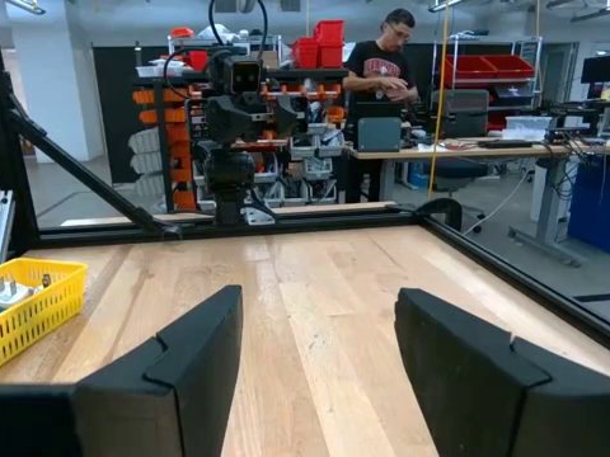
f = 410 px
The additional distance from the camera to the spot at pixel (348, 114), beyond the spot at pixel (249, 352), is 207.2 cm.
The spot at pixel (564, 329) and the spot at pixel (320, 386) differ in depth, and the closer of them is the spot at pixel (320, 386).
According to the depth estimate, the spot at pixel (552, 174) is 293.0 cm from the camera.
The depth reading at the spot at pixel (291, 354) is 40.9 cm.
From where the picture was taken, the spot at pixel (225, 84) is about 61.0 cm away.
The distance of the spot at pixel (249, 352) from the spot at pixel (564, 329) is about 33.7 cm.
